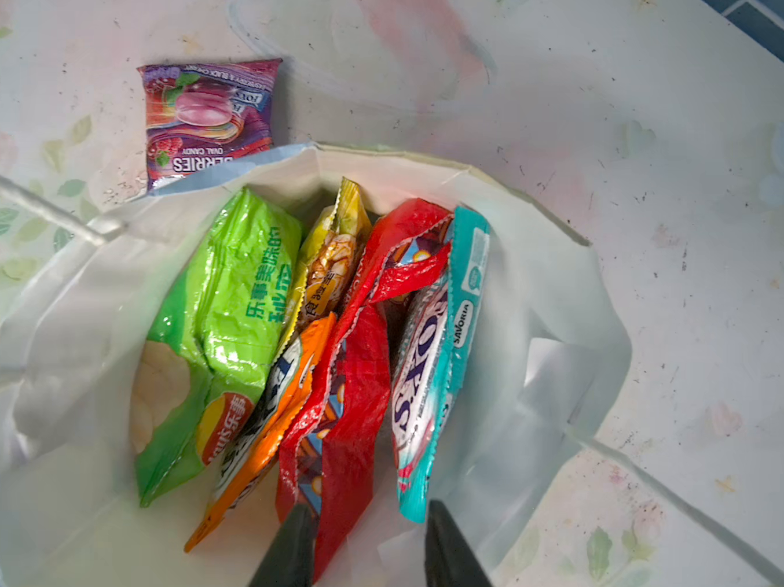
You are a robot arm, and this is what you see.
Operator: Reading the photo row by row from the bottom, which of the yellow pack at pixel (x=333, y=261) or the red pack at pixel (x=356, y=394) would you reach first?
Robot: The red pack
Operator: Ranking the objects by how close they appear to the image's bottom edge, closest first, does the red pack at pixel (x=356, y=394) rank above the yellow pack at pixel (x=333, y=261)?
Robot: Yes
